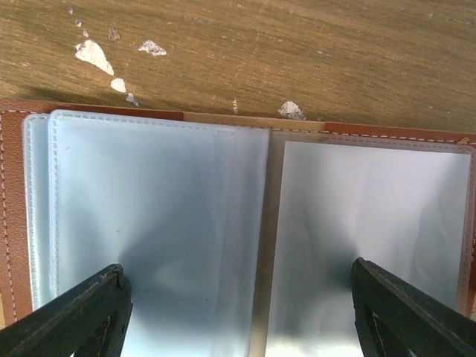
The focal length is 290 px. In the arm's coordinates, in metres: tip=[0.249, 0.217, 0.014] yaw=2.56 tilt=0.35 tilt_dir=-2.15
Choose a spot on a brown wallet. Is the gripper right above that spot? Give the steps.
Brown wallet: at (15, 306)
Spot straight below the gripper: (240, 279)
Gap right in the picture ≈ -0.075 m
Gap up in the picture ≈ -0.009 m
Picture right, in the arm's axes = (cos(yaw), sin(yaw)) = (cos(2.56), sin(2.56)) = (-0.836, 0.549)
Picture up, in the arm's axes = (-sin(yaw), cos(yaw)) = (-0.549, -0.836)
Move = gap right × picture right + gap up × picture up = -0.075 × (-0.836, 0.549) + (-0.009) × (-0.549, -0.836) = (0.068, -0.034) m
New position = tip + move = (0.249, 0.217) + (0.068, -0.034) = (0.317, 0.183) m
Distance to move = √(0.068² + (-0.034)²) = 0.076 m
Lined up (within 0.02 m)? 0.076 ≥ 0.02, so no
